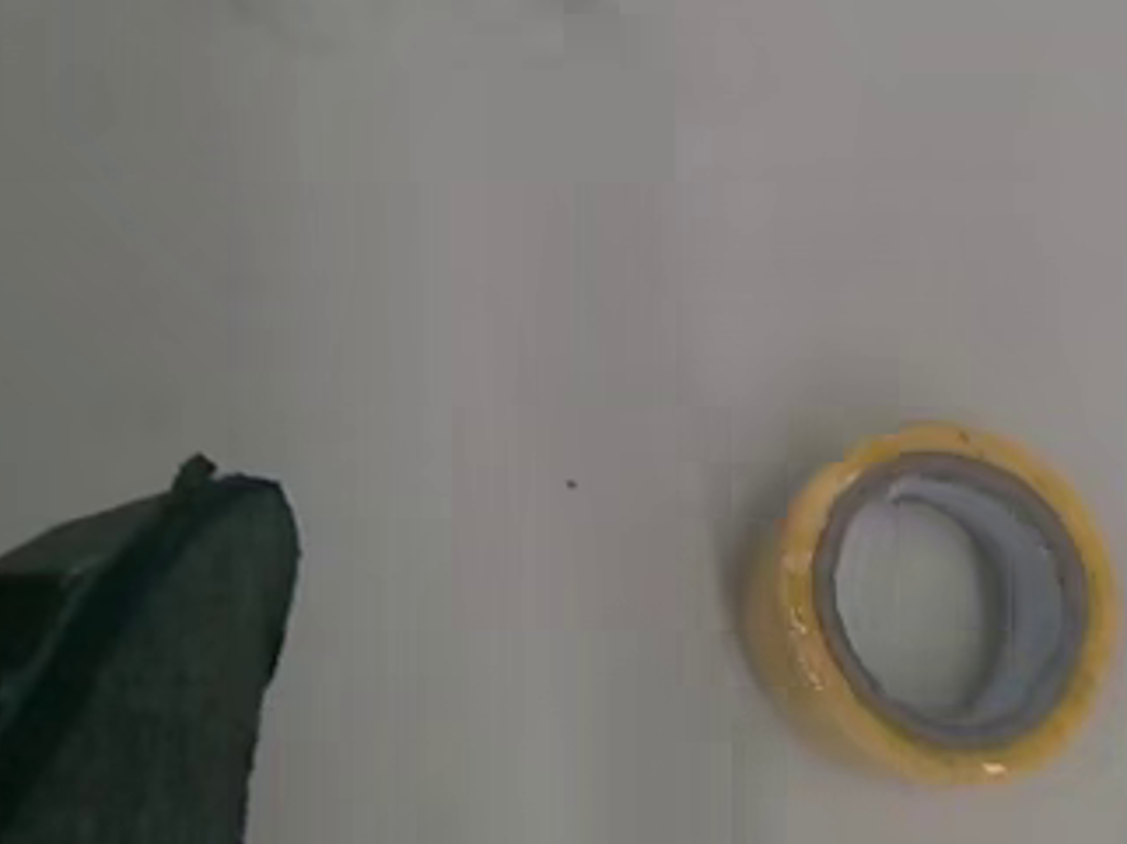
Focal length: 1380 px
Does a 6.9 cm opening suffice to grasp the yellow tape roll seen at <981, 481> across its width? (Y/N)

Y

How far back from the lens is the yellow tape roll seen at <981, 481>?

7.2 in

